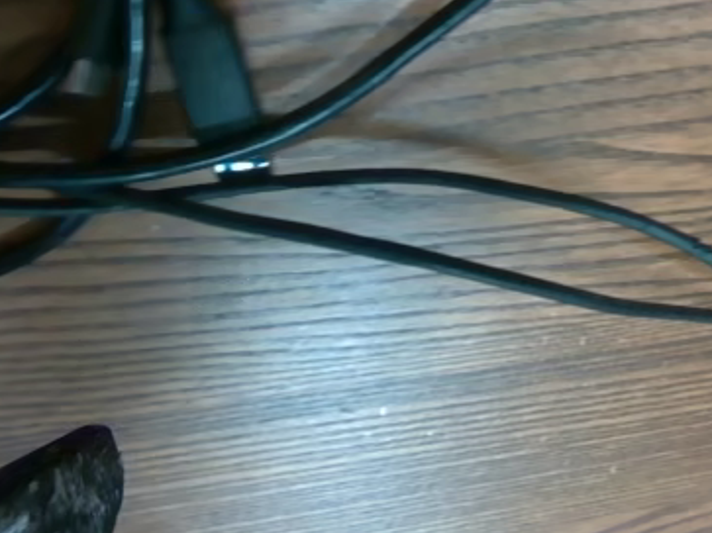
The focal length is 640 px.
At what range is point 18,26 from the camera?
0.127 m

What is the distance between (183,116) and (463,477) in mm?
150

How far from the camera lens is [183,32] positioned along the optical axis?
127 millimetres

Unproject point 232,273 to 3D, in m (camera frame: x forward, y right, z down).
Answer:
(0.162, -0.030, 0.002)

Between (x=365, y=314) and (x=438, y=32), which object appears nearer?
(x=438, y=32)

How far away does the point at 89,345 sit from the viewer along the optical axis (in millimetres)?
169

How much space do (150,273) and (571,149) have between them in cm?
10.7

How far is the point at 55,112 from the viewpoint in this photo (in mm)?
136

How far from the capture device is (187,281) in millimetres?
162

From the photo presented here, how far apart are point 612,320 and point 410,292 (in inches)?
2.59

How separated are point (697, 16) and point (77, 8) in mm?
133

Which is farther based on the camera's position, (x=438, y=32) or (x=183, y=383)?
(x=183, y=383)

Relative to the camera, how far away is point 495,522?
0.234 m

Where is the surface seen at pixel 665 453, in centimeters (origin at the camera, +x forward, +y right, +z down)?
(22.8, 11.6, 7.0)

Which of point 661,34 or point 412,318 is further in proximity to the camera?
point 412,318

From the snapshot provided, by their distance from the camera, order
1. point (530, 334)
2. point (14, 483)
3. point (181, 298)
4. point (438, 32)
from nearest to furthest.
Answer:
point (14, 483)
point (438, 32)
point (181, 298)
point (530, 334)

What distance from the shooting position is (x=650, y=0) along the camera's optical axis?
0.444 feet

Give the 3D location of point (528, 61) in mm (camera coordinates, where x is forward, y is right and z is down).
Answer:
(140, 39, -47)

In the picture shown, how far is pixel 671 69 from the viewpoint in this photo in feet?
0.474

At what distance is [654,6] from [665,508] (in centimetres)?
20.2

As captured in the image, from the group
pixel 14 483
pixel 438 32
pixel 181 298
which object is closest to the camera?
pixel 14 483

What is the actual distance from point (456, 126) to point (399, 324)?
59 mm

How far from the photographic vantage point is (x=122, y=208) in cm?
14.8
